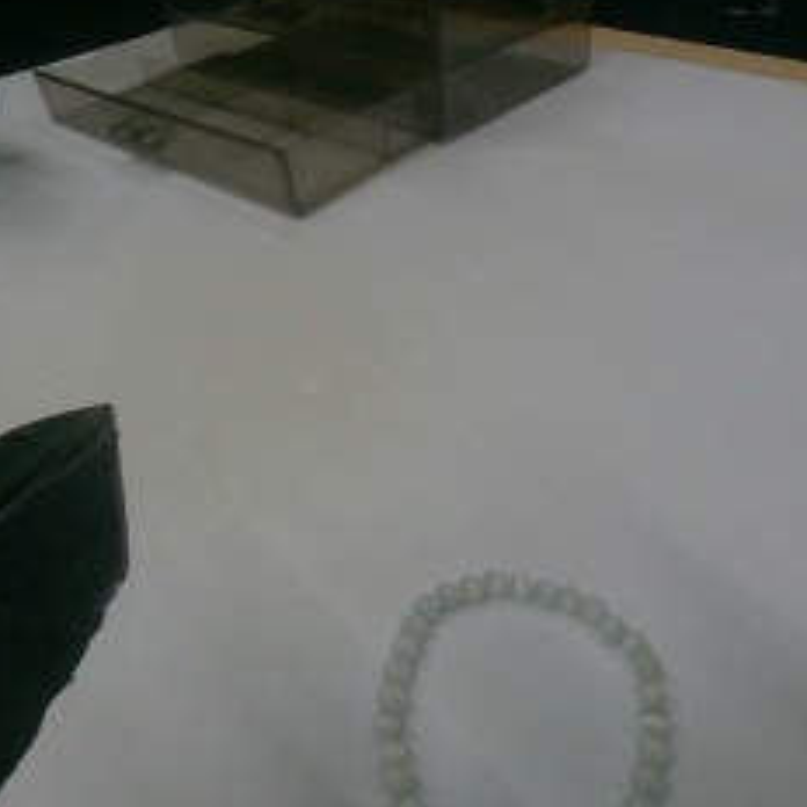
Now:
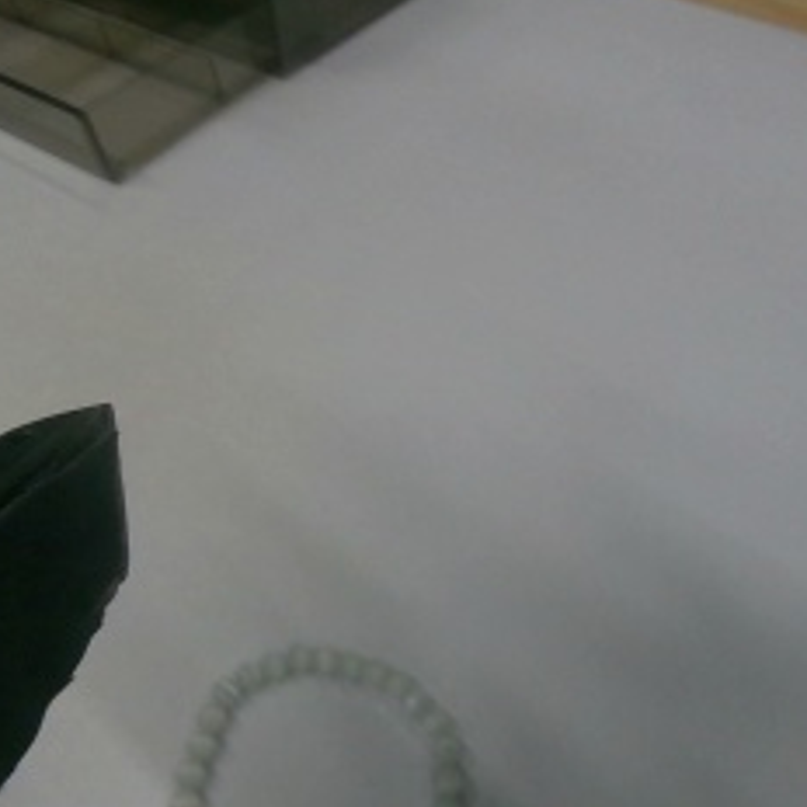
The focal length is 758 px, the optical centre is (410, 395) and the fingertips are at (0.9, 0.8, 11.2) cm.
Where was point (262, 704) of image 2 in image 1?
[459, 626]
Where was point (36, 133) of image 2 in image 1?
[228, 181]
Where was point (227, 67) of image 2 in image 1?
[395, 133]
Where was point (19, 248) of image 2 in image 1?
[216, 264]
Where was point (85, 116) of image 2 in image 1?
[283, 154]
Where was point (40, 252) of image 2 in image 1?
[234, 267]
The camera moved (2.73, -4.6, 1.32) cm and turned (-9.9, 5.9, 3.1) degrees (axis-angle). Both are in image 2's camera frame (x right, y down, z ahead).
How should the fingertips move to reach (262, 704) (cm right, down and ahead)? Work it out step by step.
Same point in image 1: (459, 626)
Lens distortion: small
Corrected for the turn = (459, 626) rotated by (9.9, -5.9, -3.1) degrees = (389, 488)
Shift in y = 488 − 704 = -216 px
Pixels from centre = 488 − 395 = 93 px
Depth = (focal length × move down − pixels from centre × move ahead) ÷ shift = (758 × (-4.6) − 93 × 1.32) ÷ (-216) = (-3486.8 − 122.76) ÷ (-216) = -3609.56 ÷ (-216) = 16.7 cm
Right of the camera = (x − centre x) × depth ÷ focal length = (262 − 410) × 16.7 ÷ 758 = -3.3 cm
Down from the camera = (y − centre y) × depth ÷ focal length = (704 − 395) × 16.7 ÷ 758 = 6.8 cm
Offset = (right, down, depth) − fingertips = (-3.3, 6.8, 16.7) − (0.9, 0.8, 11.2) = (-4.2, 6.0, 5.5) cm
Between the fingers? no
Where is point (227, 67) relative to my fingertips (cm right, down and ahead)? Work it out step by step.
Same point in image 1: (395, 133)
Lens distortion: small
Corrected for the turn = (395, 133) rotated by (9.9, -5.9, -3.1) degrees = (293, -24)
Shift in y = -24 − 67 = -91 px
Pixels from centre = -24 − 395 = -419 px
Depth = (focal length × move down − pixels from centre × move ahead) ÷ shift = (758 × (-4.6) − (-419) × 1.32) ÷ (-91) = (-3486.8 − (-553.08)) ÷ (-91) = -2933.72 ÷ (-91) = 32.2 cm
Right of the camera ≈ -7.9 cm
Down from the camera ≈ -14.1 cm
Offset = (right, down, depth) − fingertips = (-7.9, -14.1, 32.2) − (0.9, 0.8, 11.2) = (-8.8, -14.9, 21.0) cm
Between the fingers? no
